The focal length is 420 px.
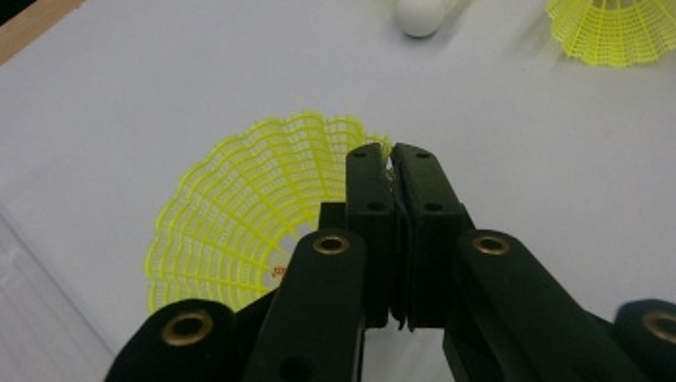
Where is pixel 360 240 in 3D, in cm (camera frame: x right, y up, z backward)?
(0.4, -0.9, -7.8)

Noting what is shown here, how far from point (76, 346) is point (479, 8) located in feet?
0.854

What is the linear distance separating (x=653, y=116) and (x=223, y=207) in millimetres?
188

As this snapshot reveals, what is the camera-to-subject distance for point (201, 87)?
0.249 metres

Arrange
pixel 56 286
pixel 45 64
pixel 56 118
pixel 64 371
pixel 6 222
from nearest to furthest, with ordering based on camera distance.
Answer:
pixel 64 371
pixel 56 286
pixel 6 222
pixel 56 118
pixel 45 64

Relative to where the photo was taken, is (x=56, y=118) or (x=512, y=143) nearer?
(x=512, y=143)

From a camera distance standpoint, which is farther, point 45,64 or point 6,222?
point 45,64

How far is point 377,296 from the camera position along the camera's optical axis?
3.27 inches

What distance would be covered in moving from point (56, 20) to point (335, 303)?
40.0 centimetres

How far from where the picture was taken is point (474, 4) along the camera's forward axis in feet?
0.781

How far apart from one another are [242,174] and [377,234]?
0.297 ft

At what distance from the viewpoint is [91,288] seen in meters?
0.192

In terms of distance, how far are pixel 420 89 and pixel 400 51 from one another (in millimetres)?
32

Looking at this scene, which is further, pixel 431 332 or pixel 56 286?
pixel 56 286

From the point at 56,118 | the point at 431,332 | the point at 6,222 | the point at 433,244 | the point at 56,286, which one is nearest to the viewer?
the point at 433,244

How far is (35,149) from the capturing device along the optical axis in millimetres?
250

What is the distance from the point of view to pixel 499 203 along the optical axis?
0.171m

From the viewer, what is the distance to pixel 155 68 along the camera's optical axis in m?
0.268

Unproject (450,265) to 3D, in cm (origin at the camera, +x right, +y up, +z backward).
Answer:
(2.2, -1.4, -7.8)

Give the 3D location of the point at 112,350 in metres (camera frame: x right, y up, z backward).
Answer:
(-0.092, -0.065, -0.174)

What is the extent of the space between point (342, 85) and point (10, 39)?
0.308 meters

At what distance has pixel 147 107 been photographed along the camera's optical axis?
0.249 meters

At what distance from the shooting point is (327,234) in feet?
0.263
